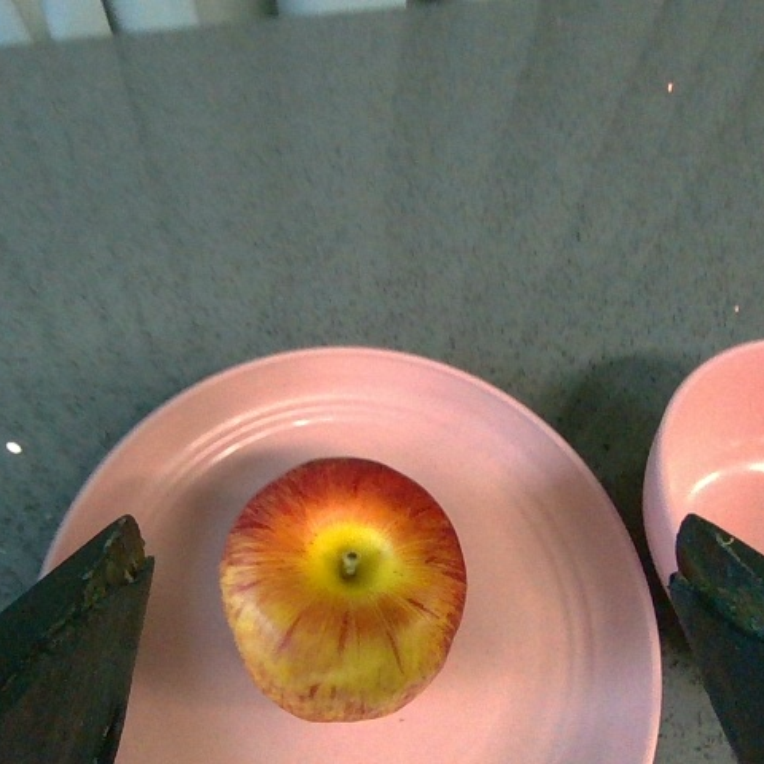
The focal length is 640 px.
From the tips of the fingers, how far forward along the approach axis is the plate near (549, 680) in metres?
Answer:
The fingertips would draw even with the plate near (549, 680) after a forward move of 0.056 m.
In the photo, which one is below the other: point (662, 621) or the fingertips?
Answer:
Point (662, 621) appears below the fingertips in the photo.
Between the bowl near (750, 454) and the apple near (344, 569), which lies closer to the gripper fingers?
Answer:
Of the bowl near (750, 454) and the apple near (344, 569), the manipulator's fingertips sit nearer to the apple.
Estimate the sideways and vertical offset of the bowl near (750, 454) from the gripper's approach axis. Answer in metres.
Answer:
The in-plane displacement from the gripper axis to the bowl near (750, 454) amounts to 0.159 m right and 0.082 m down.
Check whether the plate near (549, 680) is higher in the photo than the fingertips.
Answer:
No.
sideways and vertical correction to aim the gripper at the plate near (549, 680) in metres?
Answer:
To aim the arm at the plate near (549, 680), jog it 0.060 m right and 0.118 m down.
